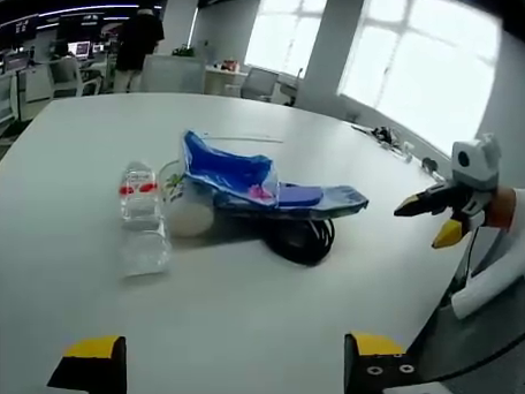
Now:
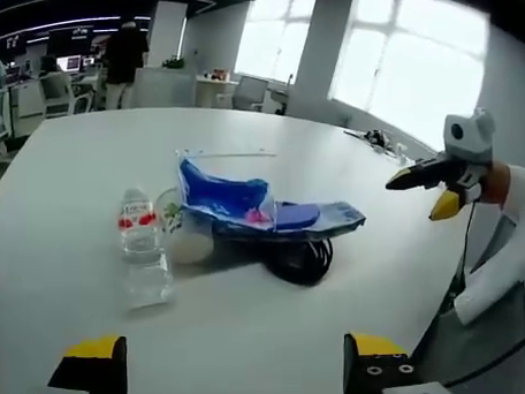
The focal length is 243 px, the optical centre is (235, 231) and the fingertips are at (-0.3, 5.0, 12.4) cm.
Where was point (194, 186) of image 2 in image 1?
[197, 157]
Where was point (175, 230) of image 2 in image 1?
[176, 200]
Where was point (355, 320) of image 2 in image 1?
[354, 309]
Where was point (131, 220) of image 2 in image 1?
[133, 187]
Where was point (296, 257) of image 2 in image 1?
[297, 236]
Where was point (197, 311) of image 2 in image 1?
[194, 282]
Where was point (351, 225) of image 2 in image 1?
[354, 207]
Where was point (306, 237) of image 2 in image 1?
[308, 216]
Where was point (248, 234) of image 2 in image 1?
[249, 209]
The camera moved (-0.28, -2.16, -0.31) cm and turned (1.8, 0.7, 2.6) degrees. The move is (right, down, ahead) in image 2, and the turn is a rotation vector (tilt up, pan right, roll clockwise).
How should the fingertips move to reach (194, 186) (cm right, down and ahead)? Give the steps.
Same point in image 1: (197, 157)
Lens distortion: too large to triangulate
Estimated depth ≈ 27.4 cm
Right of the camera = (x - centre x) * depth / focal length = (194 - 235) * 27.4 / 243 = -4.6 cm
Down from the camera = (y - centre y) * depth / focal length = (186 - 231) * 27.4 / 243 = -5.1 cm
Offset = (right, down, depth) - fingertips = (-4.6, -5.1, 27.4) - (-0.3, 5.0, 12.4) = (-4.3, -10.1, 15.0) cm
Between the fingers? no
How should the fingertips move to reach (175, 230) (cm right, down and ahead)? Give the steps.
Same point in image 1: (176, 200)
Lens distortion: small
Corrected for the turn = (176, 200) rotated by (-1.8, -0.7, -2.6) degrees = (172, 210)
Disparity in y = 210 - 230 = -20 px
Pixels from centre = 210 - 231 = -21 px
Depth = (focal length * move down - pixels from centre * move ahead) / disparity = (243 * (-2.16) - (-21) * (-0.31)) / (-20) = (-524.88 - 6.51) / (-20) = -531.39 / (-20) = 26.6 cm
Right of the camera = (x - centre x) * depth / focal length = (175 - 235) * 26.6 / 243 = -6.6 cm
Down from the camera = (y - centre y) * depth / focal length = (230 - 231) * 26.6 / 243 = -0.1 cm
Offset = (right, down, depth) - fingertips = (-6.6, -0.1, 26.6) - (-0.3, 5.0, 12.4) = (-6.3, -5.1, 14.2) cm
Between the fingers? no
